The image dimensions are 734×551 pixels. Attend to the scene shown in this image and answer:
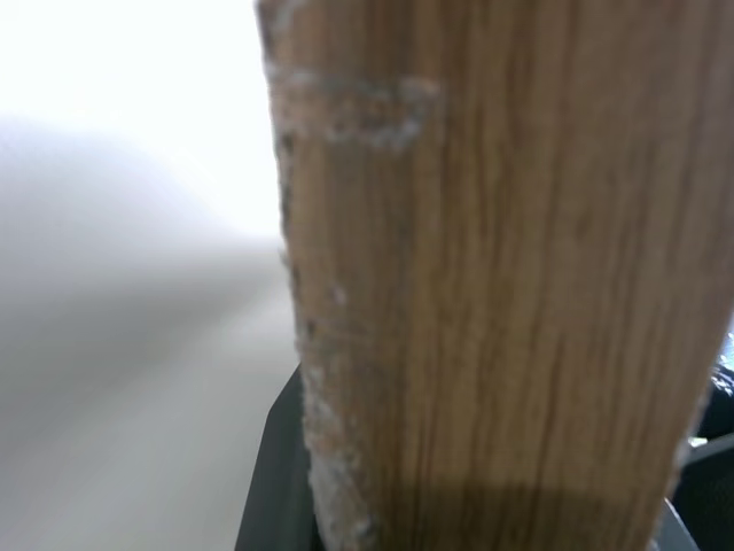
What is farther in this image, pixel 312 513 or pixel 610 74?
pixel 312 513

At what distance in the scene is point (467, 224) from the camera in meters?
0.04

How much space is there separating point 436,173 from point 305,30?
0.056 feet

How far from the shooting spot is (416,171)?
0.141 ft

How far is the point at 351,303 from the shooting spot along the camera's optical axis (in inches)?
1.91

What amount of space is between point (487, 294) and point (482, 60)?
22 mm

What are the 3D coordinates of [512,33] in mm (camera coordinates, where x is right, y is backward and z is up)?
(12, -37, 20)

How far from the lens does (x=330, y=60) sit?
0.04 metres

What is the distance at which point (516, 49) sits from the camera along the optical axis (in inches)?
1.49

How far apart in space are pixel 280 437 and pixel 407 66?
2.06 inches

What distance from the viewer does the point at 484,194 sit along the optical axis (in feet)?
0.14

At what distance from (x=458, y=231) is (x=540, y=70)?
1.6 centimetres

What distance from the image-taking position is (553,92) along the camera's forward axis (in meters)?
0.04

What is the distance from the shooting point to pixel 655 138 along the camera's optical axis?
4.1 cm

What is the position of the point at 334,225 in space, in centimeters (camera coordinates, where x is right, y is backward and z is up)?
(-0.3, -4.6, 0.5)

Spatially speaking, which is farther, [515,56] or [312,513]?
[312,513]

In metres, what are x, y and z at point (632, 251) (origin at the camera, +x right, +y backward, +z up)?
(0.026, -0.044, 0.003)

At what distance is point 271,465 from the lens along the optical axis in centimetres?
6.3
